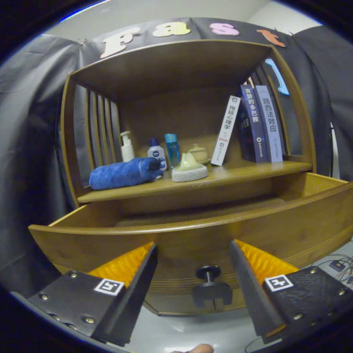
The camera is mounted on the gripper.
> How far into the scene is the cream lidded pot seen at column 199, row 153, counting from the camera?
51.2 cm
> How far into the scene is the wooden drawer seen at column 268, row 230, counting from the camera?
12.9 cm
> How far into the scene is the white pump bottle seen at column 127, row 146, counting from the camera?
55.1 cm
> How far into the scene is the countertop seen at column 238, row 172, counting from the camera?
30.6 cm
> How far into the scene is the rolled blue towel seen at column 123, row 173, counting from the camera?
34.9 cm
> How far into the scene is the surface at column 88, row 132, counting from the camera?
39.0 cm
